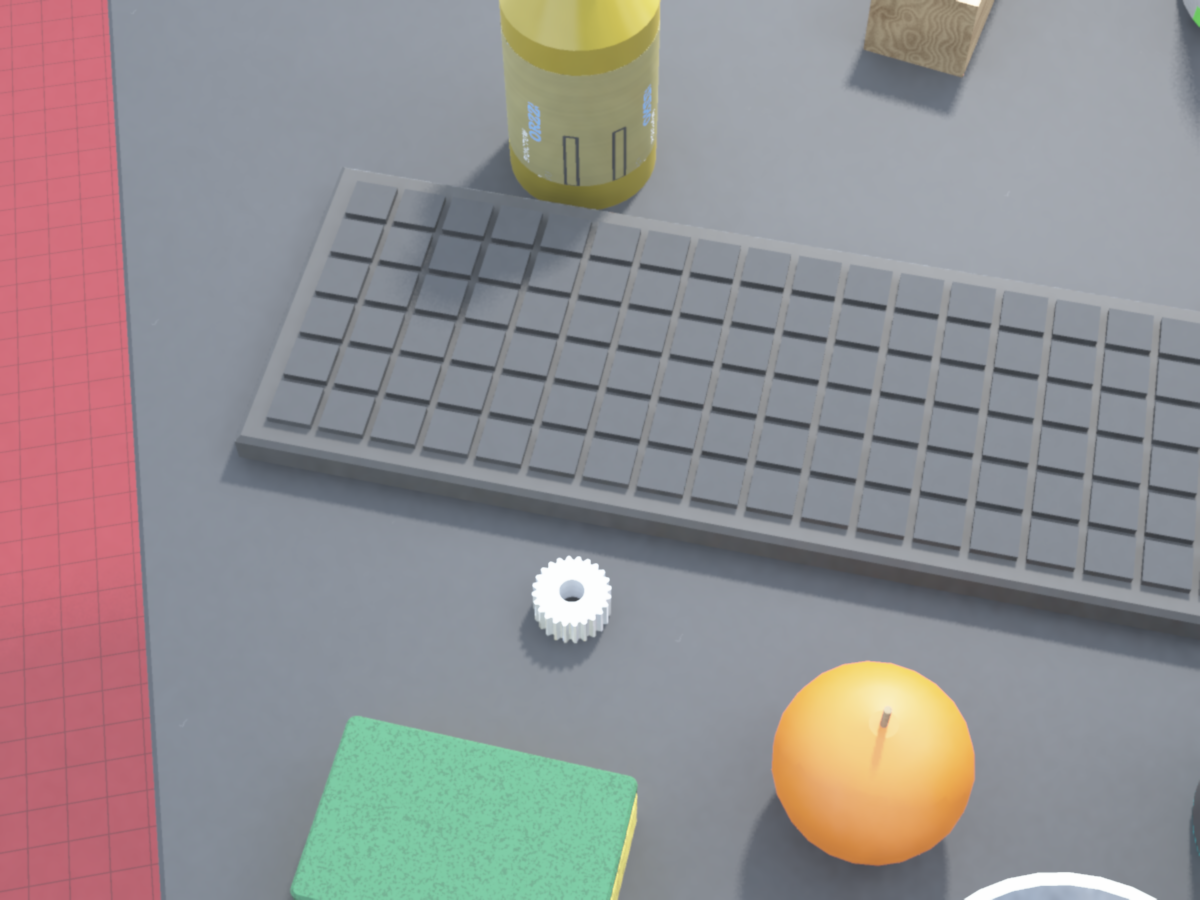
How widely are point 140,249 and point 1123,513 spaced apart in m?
0.378

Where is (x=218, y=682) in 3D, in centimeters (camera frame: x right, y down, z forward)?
(-12.6, 7.7, 61.4)

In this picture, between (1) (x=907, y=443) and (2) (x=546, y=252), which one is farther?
(2) (x=546, y=252)

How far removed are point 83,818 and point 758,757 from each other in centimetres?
112.4

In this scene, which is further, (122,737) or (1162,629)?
(122,737)

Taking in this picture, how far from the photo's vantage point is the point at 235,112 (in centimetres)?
75.1

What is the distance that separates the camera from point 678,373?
2.161 ft

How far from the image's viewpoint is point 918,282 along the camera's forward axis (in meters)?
0.680

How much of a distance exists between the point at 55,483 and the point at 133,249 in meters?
1.112

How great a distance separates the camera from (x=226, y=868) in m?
0.579

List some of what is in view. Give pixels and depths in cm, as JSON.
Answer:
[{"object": "gear", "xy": [572, 585], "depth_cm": 62.3}]

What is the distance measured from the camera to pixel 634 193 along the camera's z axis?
725 millimetres

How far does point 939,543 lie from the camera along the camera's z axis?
0.621 meters

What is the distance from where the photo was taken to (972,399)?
0.652m

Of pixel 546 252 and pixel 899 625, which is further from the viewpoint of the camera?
pixel 546 252

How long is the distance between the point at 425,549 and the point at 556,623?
59mm

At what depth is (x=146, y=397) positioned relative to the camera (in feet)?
2.216

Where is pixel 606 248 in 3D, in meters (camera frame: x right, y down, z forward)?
(0.002, -0.075, 0.690)
